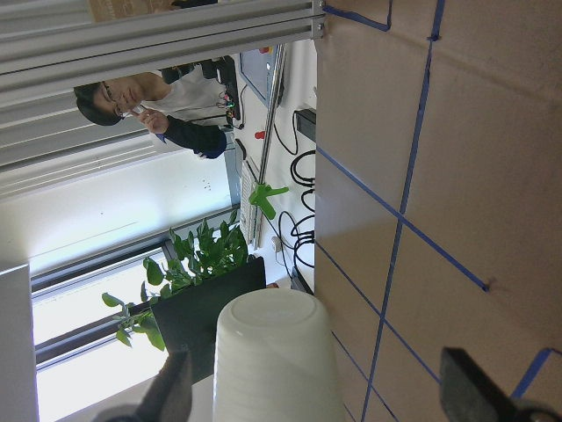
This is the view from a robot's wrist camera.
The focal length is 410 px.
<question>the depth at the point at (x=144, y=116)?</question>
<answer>About 56.3in.</answer>
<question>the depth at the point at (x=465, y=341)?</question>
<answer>About 22.1in.</answer>
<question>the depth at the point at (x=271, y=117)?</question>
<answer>About 36.8in.</answer>
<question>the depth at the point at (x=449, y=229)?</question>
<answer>About 20.3in.</answer>
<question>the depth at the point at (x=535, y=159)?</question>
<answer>About 15.1in.</answer>
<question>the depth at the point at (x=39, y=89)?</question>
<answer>About 18.6in.</answer>
